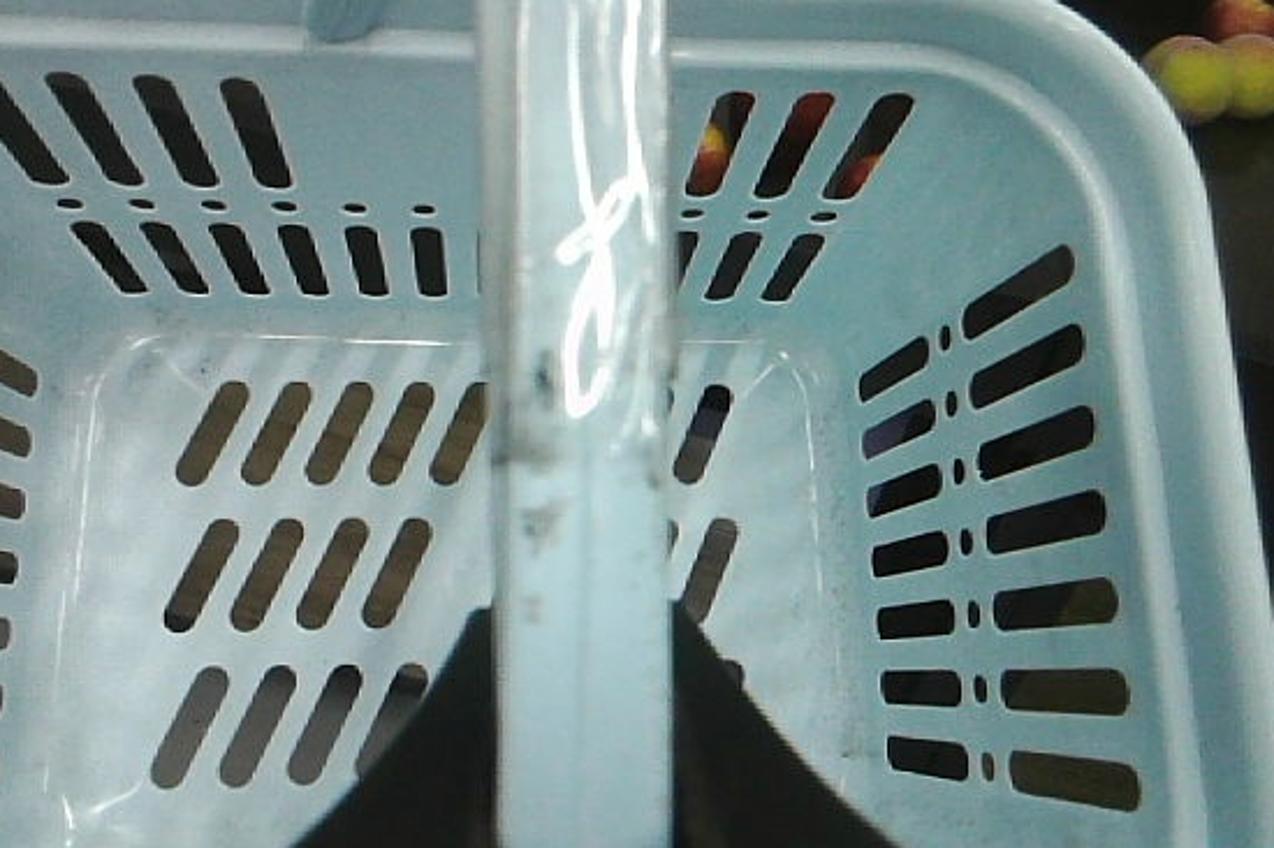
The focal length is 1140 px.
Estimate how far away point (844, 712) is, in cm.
31.7
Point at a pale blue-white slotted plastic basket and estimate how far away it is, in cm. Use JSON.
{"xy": [883, 3], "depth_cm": 21.5}
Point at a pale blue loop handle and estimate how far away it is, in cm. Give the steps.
Position in the image: (580, 235)
Opposite edges: (492, 444), (666, 439)
Apparent size = sqrt((666 - 492)^2 + (444 - 439)^2) = 174 px
True size: about 1.3 cm
Depth = focal length * true size / apparent size = 1140 * 1.3 / 174 = 8.5 cm
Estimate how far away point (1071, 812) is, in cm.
22.4
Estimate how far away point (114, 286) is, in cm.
32.1
